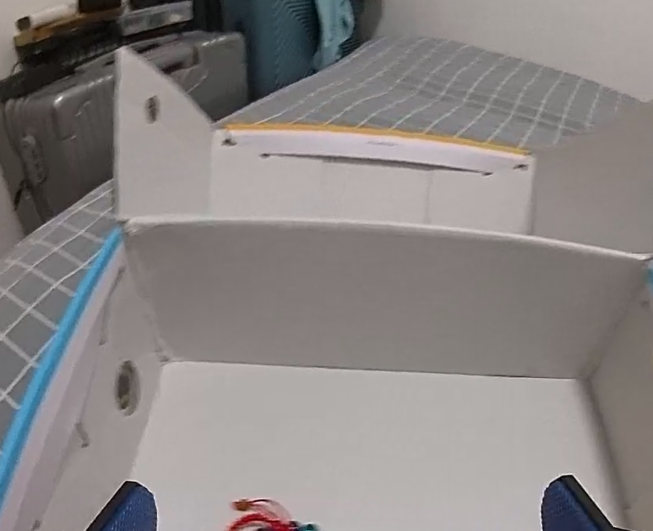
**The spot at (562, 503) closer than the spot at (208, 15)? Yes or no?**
Yes.

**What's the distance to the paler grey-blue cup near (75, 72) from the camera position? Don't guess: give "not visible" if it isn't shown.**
not visible

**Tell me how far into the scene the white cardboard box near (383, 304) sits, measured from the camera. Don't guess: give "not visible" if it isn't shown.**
300 mm.

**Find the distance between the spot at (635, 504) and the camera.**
234 mm.

